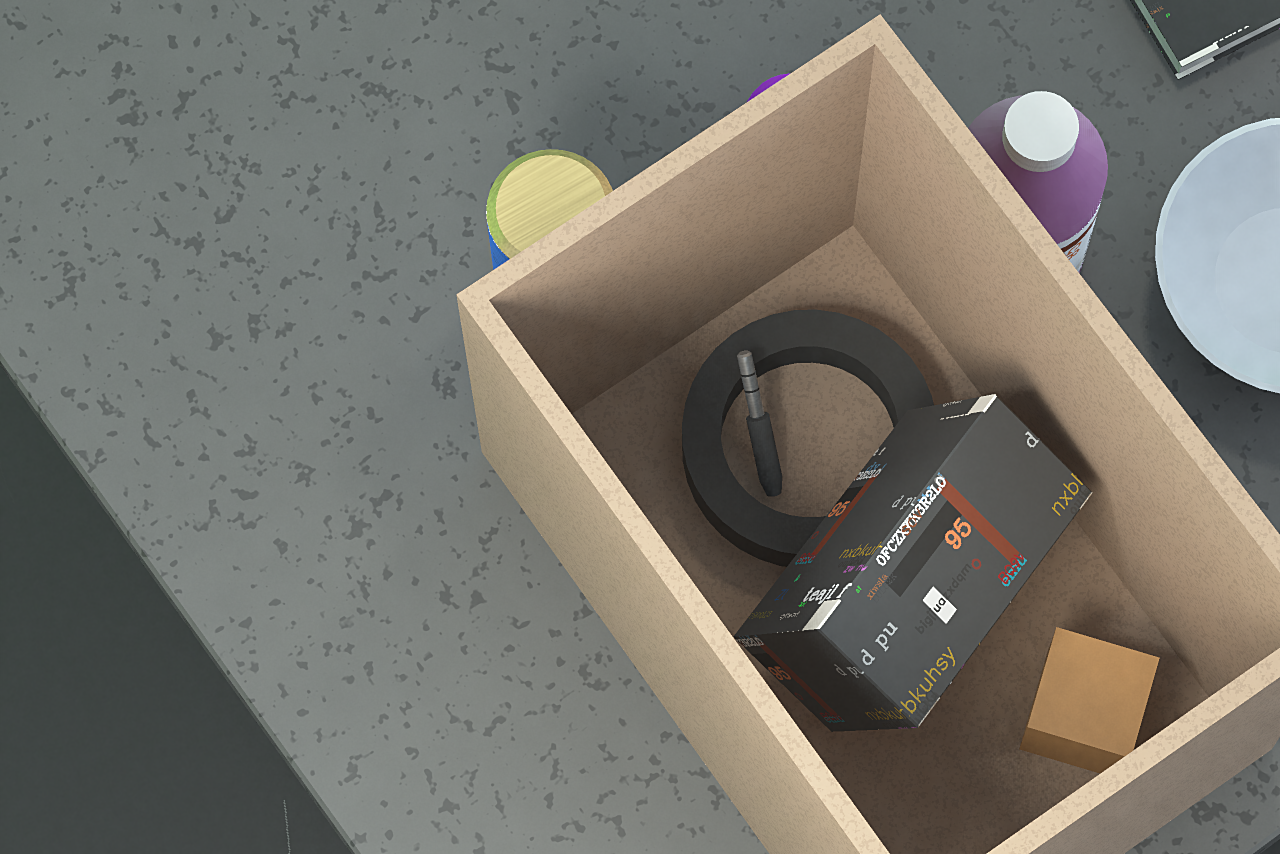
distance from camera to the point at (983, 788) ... 5.9 feet
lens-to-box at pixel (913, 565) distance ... 5.6 feet
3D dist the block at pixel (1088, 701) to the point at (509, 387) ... 1.0 feet
